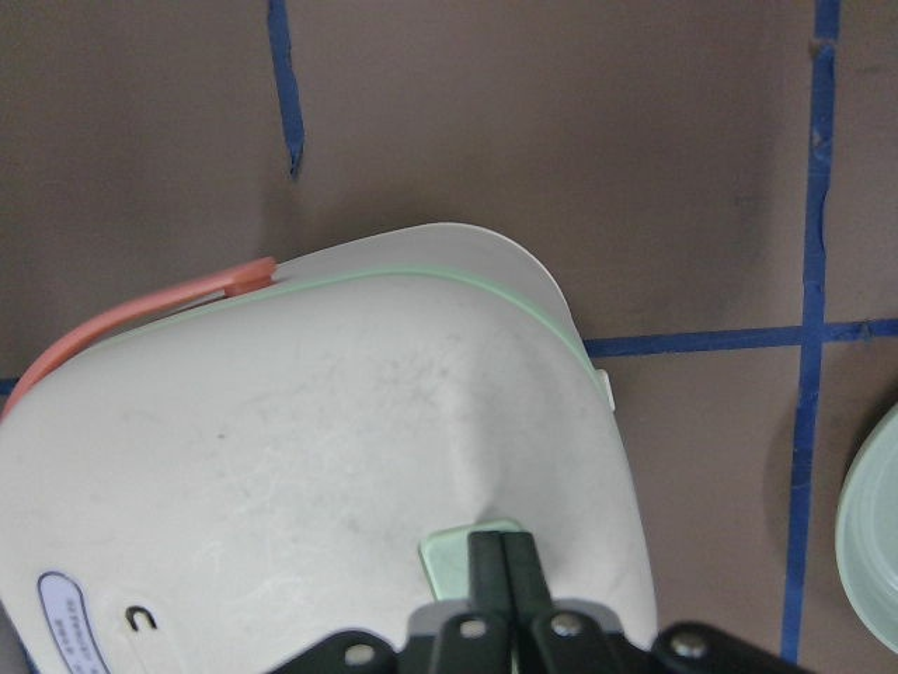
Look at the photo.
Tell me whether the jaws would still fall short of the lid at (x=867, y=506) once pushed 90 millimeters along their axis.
yes
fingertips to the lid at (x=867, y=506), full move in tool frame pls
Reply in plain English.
The fingertips will meet the lid at (x=867, y=506) after a gripper-frame move of 0.197 meters right, 0.042 meters down and 0.163 meters forward.
